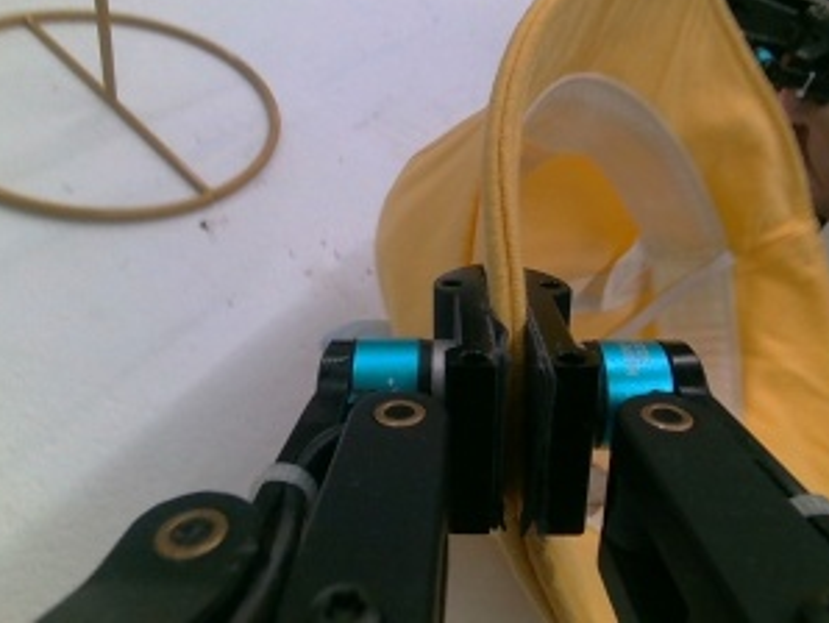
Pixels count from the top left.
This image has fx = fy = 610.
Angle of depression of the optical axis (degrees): 49
